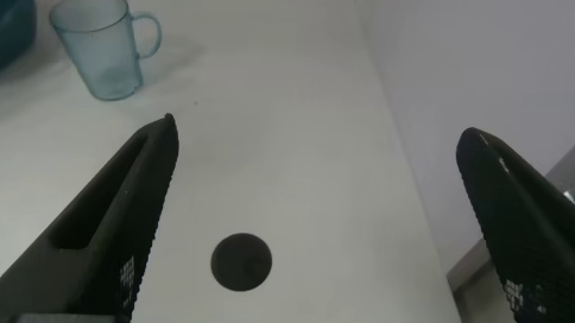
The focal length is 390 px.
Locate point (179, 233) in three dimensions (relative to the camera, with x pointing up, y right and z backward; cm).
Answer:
(-7.2, -10.8, -39.0)

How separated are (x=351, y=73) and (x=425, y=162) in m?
0.199

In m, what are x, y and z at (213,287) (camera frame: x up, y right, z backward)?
(-0.117, -0.069, -0.359)

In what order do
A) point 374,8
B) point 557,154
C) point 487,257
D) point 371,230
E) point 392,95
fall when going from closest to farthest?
1. point 557,154
2. point 487,257
3. point 371,230
4. point 392,95
5. point 374,8

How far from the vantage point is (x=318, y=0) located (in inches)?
26.69

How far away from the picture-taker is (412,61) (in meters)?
0.451

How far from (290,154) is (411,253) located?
0.173 metres

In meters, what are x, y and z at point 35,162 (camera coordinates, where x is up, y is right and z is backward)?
(-0.001, -0.284, -0.429)

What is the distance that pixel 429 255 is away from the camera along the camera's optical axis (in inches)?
15.59

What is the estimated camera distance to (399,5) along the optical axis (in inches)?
18.98

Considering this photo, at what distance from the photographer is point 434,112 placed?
1.324ft

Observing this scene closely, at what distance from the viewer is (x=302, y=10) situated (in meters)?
0.655

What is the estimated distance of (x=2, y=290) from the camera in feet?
0.225

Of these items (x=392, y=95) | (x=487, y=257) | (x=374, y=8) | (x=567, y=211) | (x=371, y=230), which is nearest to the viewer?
(x=567, y=211)

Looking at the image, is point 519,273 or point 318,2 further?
point 318,2

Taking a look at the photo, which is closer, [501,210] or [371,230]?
[501,210]

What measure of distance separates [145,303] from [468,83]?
13.78 inches

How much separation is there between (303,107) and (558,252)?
0.443 metres

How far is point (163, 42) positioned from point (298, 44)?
0.676 ft

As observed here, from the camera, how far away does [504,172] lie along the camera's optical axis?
0.322 ft

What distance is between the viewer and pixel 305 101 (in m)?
0.520

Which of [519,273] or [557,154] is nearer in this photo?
[519,273]

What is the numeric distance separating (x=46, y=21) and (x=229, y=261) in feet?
1.628
